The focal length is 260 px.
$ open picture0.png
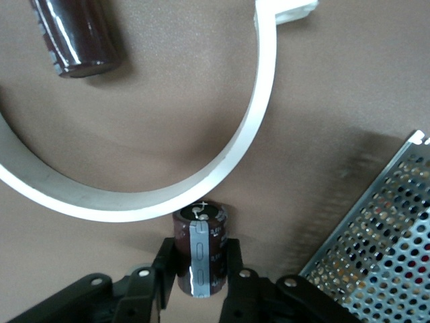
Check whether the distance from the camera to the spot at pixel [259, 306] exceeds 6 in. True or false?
false

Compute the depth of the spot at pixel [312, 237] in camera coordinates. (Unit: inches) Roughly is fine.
The camera depth at the spot at pixel [312, 237] is 6 in.

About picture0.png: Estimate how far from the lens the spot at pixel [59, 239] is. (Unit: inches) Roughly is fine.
Relative to the camera, the spot at pixel [59, 239] sits at a depth of 7 in.

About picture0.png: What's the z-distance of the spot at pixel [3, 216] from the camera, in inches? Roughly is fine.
Relative to the camera, the spot at pixel [3, 216] sits at a depth of 7 in.

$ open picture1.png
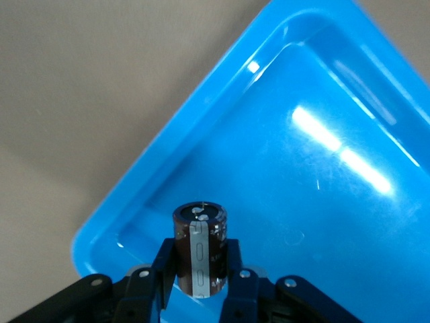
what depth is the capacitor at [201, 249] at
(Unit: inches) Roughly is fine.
The z-distance from the camera to the capacitor at [201, 249] is 6 in.

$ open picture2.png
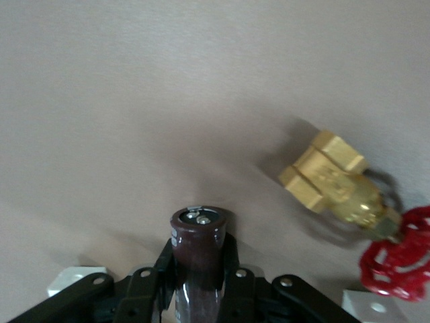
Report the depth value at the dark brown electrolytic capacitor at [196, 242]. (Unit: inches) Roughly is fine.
In this image, the depth of the dark brown electrolytic capacitor at [196, 242] is roughly 5 in.

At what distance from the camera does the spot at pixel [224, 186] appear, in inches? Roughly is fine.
The range from the camera to the spot at pixel [224, 186] is 6 in.

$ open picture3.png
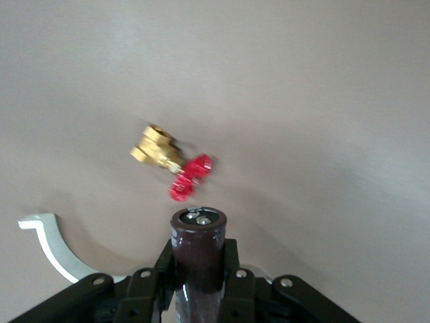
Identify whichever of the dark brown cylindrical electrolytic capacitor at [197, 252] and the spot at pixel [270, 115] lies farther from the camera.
When the dark brown cylindrical electrolytic capacitor at [197, 252] and the spot at pixel [270, 115] are compared by camera distance, the farther is the spot at pixel [270, 115].

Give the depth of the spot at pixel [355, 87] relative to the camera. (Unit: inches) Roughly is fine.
The spot at pixel [355, 87] is at a depth of 10 in.

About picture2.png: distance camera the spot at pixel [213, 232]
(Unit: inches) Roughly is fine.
In camera coordinates, the spot at pixel [213, 232] has a depth of 5 in.

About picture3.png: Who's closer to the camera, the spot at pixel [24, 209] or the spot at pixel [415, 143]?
In the depth comparison of the spot at pixel [24, 209] and the spot at pixel [415, 143], the closer one is the spot at pixel [415, 143].

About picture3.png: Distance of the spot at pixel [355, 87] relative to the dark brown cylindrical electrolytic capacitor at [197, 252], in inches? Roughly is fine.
The distance separating the dark brown cylindrical electrolytic capacitor at [197, 252] and the spot at pixel [355, 87] is roughly 9 in.

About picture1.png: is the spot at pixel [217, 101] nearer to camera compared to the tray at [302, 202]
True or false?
true

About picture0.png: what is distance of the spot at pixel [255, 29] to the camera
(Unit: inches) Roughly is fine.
Along the camera's viewing axis, the spot at pixel [255, 29] is 5 in out.

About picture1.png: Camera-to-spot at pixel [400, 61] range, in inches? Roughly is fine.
The camera depth at the spot at pixel [400, 61] is 6 in.

